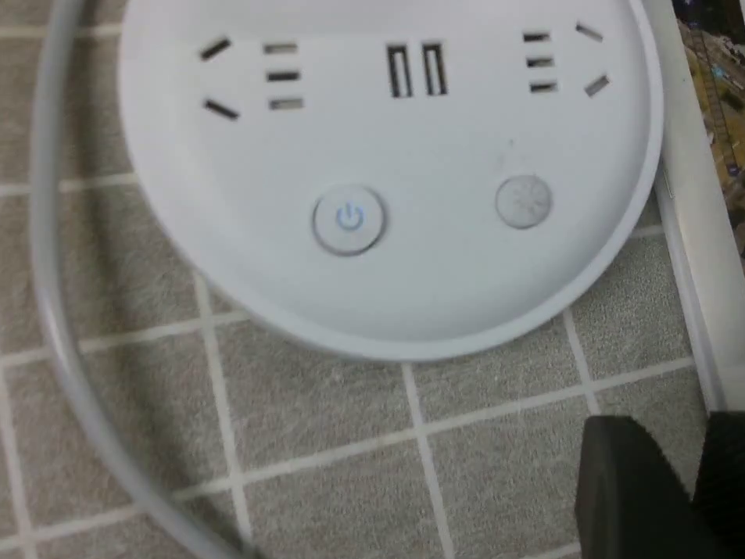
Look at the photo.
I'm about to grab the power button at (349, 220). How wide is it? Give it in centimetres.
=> approx. 1.7 cm
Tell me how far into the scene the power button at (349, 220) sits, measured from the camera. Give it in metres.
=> approx. 0.159 m
